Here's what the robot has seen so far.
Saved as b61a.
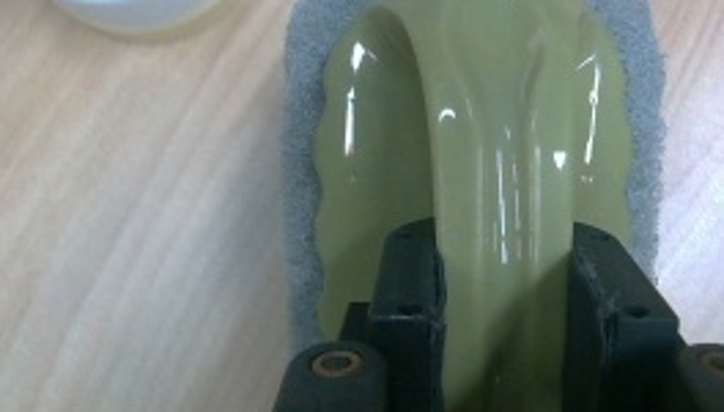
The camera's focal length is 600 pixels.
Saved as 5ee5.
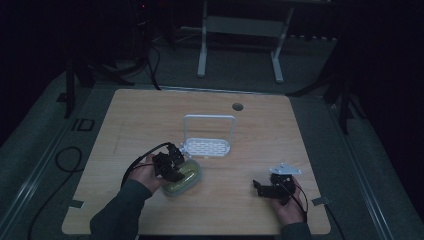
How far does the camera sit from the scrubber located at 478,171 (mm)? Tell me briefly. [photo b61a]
91 mm, roughly.
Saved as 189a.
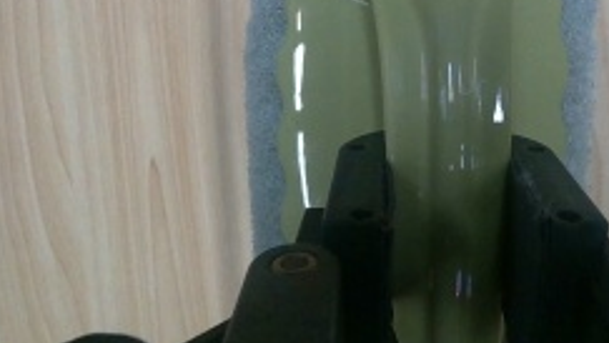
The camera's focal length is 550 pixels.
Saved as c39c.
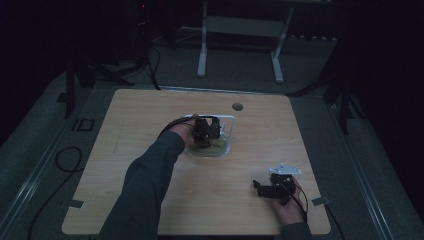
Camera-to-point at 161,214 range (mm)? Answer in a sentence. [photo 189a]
I'd estimate 241 mm.
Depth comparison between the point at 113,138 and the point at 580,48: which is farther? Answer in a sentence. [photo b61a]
My answer is the point at 113,138.
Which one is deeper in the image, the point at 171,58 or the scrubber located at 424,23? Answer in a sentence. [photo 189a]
That would be the point at 171,58.
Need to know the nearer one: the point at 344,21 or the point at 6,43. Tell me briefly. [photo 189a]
Should be the point at 344,21.
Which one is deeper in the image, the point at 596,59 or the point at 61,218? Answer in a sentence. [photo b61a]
That would be the point at 61,218.
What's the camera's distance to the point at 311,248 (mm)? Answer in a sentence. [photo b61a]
It's roughly 134 mm from the lens.
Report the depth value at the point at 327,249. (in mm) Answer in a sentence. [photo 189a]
The point at 327,249 sits about 78 mm away.
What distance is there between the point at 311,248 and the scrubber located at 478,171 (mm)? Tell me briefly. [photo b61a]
About 54 mm, straight-line.
